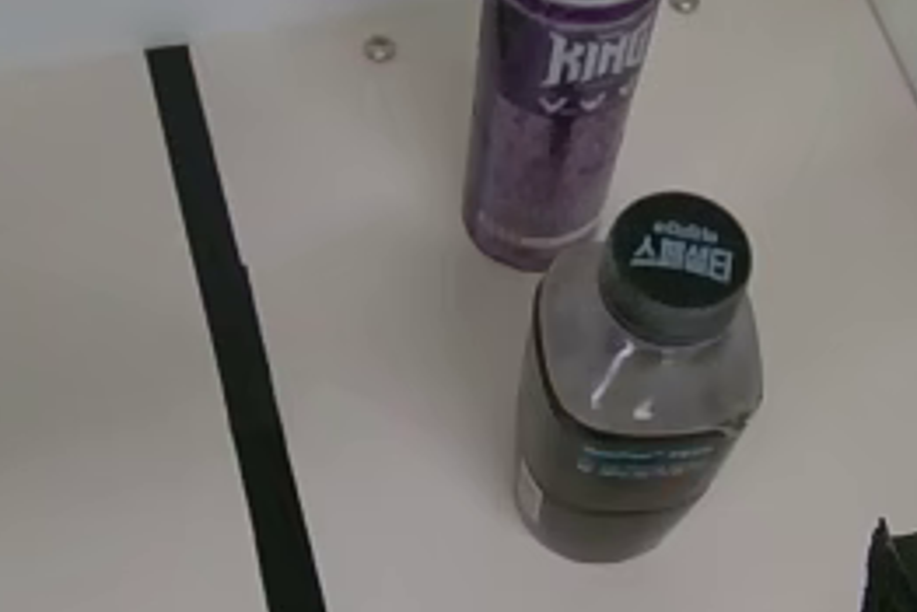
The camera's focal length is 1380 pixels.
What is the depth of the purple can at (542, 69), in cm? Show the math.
Actual span ≈ 5.2 cm
Edge pixels: (479, 63), (636, 80)
Span in pixels = sqrt((636 - 479)^2 + (80 - 63)^2) = 158 px
Depth = focal length * actual span / span in pixels = 1380 * 5.2 / 158 = 45.4 cm
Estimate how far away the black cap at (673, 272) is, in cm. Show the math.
Actual span ≈ 4.1 cm
Edge pixels: (652, 342), (696, 198)
Span in pixels = sqrt((696 - 652)^2 + (342 - 198)^2) = 151 px
Depth = focal length * actual span / span in pixels = 1380 * 4.1 / 151 = 37.5 cm
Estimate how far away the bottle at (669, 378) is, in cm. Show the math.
Actual span ≈ 7.0 cm
Edge pixels: (524, 372), (762, 383)
Span in pixels = sqrt((762 - 524)^2 + (383 - 372)^2) = 238 px
Depth = focal length * actual span / span in pixels = 1380 * 7.0 / 238 = 40.6 cm
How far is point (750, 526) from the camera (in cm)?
51.6
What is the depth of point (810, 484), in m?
0.526
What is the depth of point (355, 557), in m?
0.500
